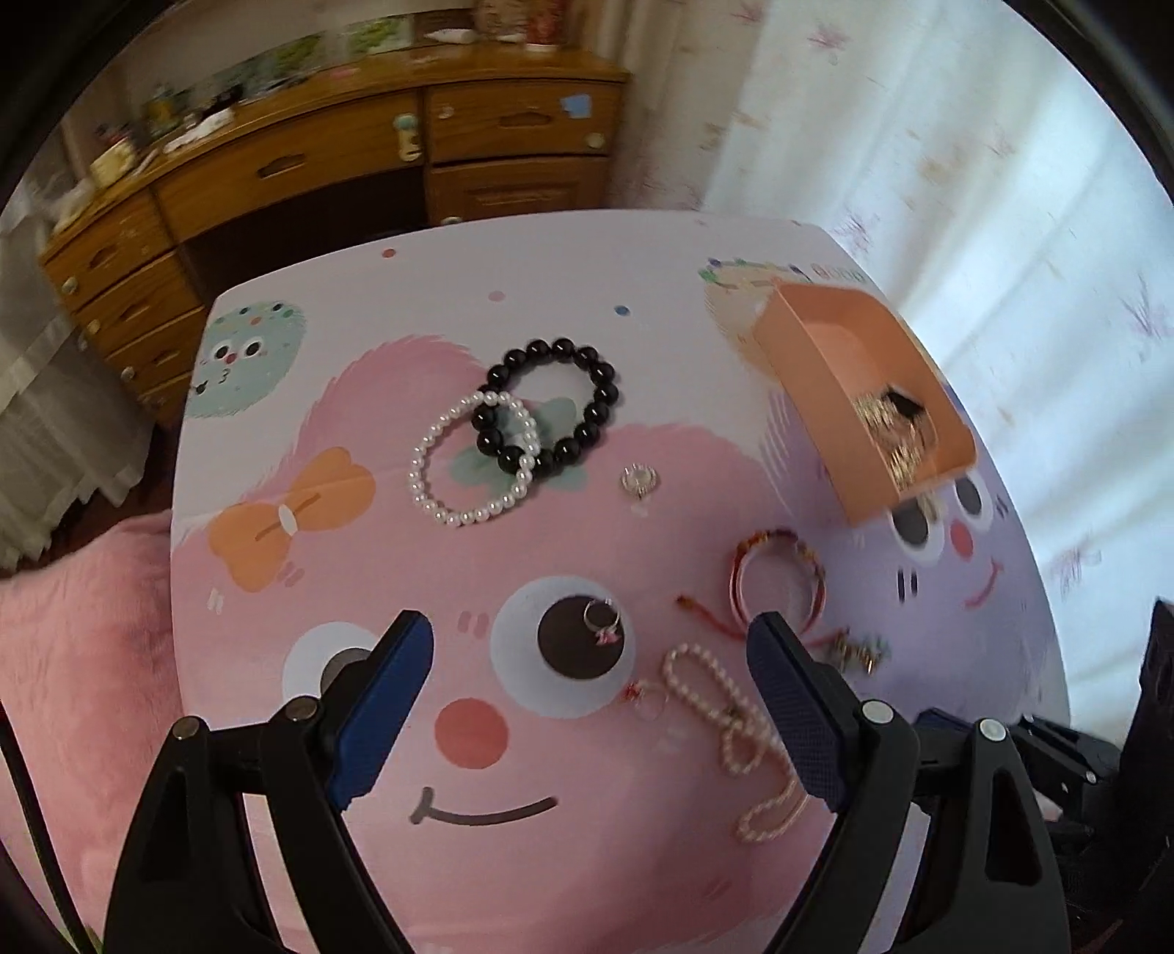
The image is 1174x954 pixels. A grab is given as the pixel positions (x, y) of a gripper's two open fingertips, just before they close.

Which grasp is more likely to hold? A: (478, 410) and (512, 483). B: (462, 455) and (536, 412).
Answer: B

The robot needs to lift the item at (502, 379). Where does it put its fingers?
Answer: [[467, 391], [595, 463]]

